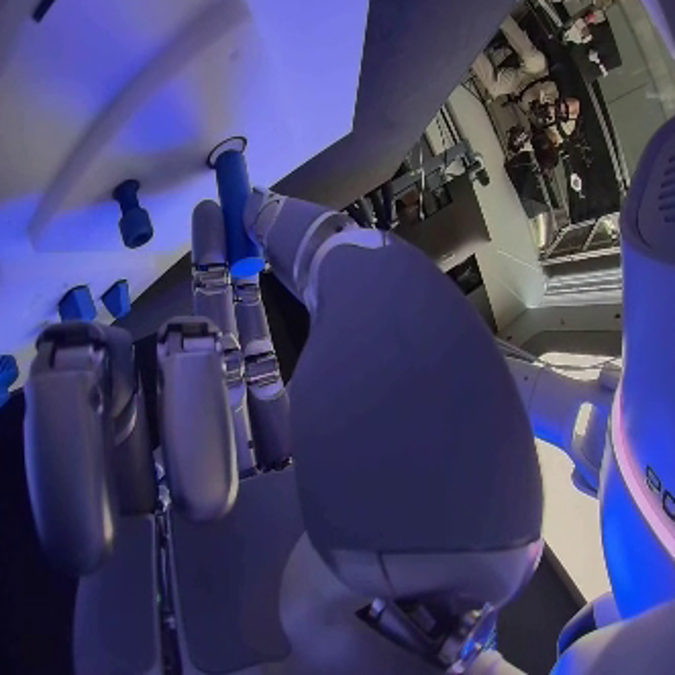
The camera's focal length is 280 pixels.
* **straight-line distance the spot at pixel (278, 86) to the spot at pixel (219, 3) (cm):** 5
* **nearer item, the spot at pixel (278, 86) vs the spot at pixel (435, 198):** spot at pixel (278, 86)
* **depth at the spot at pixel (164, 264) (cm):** 20
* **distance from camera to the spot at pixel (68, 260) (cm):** 9
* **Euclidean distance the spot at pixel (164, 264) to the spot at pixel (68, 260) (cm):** 11
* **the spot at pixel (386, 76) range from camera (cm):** 15
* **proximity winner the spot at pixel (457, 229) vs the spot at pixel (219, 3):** spot at pixel (219, 3)
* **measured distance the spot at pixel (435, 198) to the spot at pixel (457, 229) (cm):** 17
